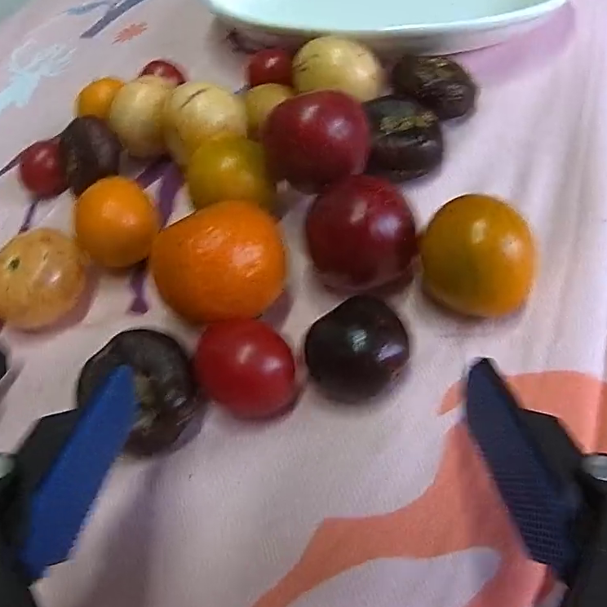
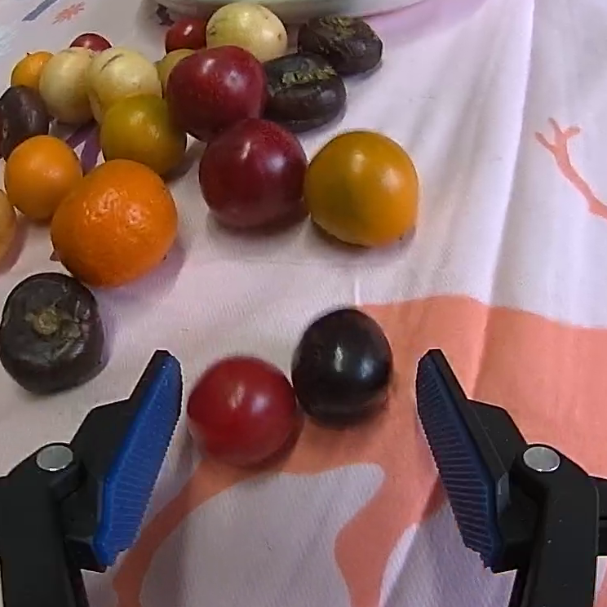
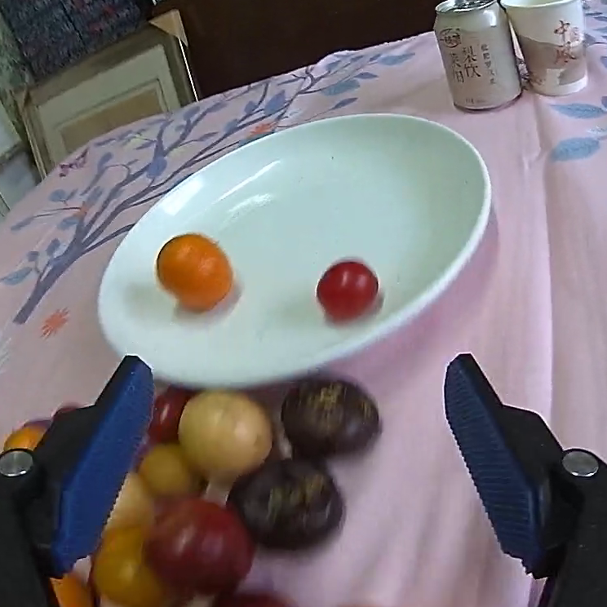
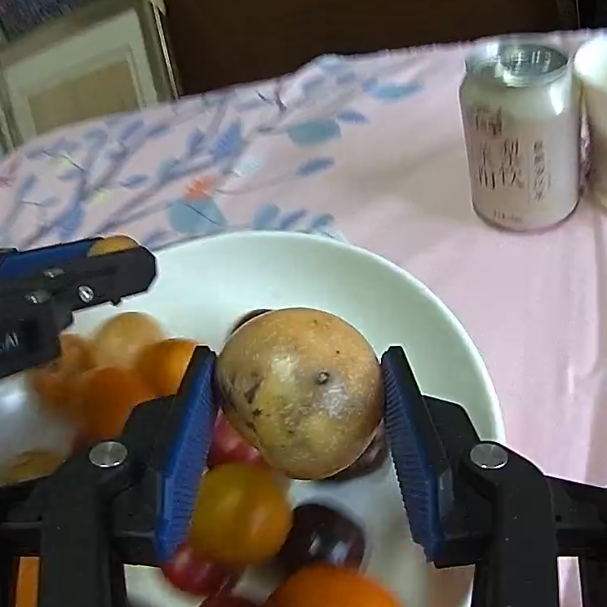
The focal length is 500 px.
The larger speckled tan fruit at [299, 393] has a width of four centimetres.
